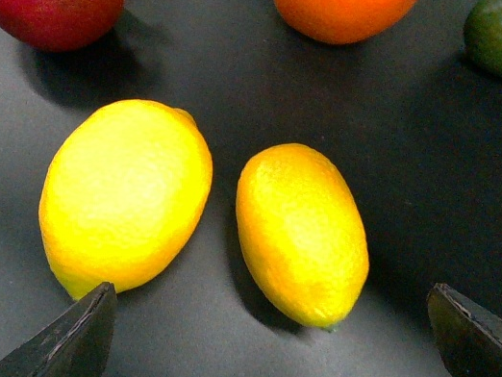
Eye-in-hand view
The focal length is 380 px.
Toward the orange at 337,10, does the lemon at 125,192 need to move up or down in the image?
up
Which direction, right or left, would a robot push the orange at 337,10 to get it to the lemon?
left
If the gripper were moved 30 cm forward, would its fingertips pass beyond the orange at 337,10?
Yes
